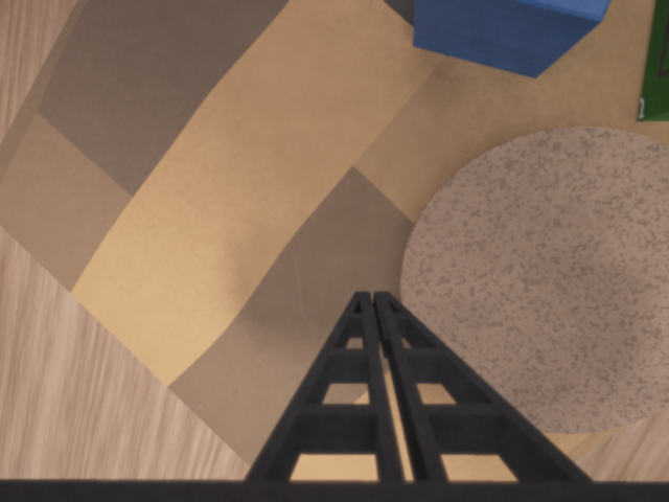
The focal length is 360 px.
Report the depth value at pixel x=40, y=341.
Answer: 16.7 cm
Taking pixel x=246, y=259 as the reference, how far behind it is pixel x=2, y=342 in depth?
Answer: 3.2 cm
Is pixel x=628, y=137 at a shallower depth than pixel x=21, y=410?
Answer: Yes
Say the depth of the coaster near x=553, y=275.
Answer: 11.5 cm
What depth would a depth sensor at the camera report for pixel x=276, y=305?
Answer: 14.0 cm
